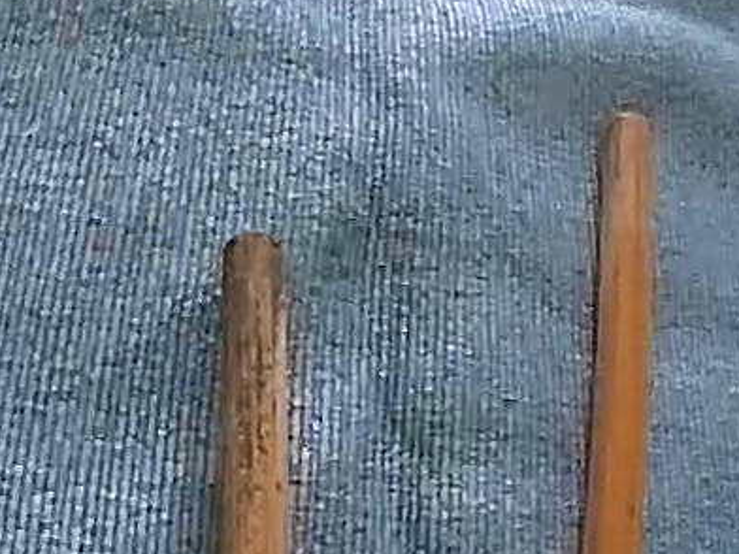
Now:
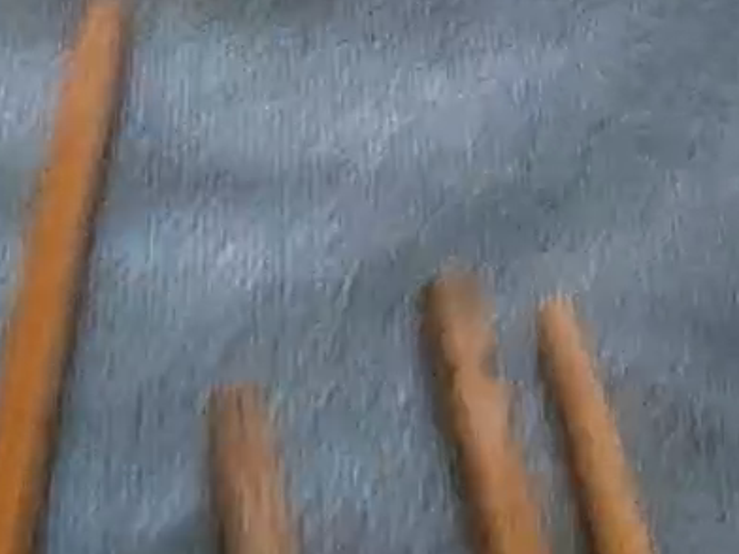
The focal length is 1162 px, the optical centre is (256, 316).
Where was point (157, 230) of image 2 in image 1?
[681, 350]
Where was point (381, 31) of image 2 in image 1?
out of view
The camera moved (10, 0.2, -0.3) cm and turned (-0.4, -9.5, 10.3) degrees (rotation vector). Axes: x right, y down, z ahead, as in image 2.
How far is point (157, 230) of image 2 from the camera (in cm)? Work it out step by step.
Match in image 1: (681, 350)
Lens distortion: too large to triangulate
Depth ~ 15.1 cm
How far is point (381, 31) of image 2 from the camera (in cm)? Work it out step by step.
Match in image 1: out of view, so can't triangulate
Depth ~ 16.6 cm
